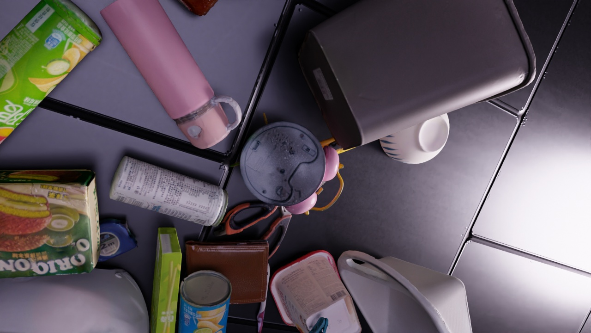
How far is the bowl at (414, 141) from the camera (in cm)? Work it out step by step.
Edge pixels: (383, 150), (449, 125)
Real size ≈ 11.4 cm
Size in the image = √((449 - 383)² + (150 - 125)²) = 71 px
Focal length ≈ 420 px
Depth = focal length × real size / size in the image = 420 × 11.4 / 71 = 67.4 cm
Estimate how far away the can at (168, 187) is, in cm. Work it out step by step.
Edge pixels: (114, 176), (226, 208)
Real size ≈ 15.7 cm
Size in the image = √((226 - 114)² + (208 - 176)²) = 116 px
Depth = focal length × real size / size in the image = 420 × 15.7 / 116 = 56.8 cm
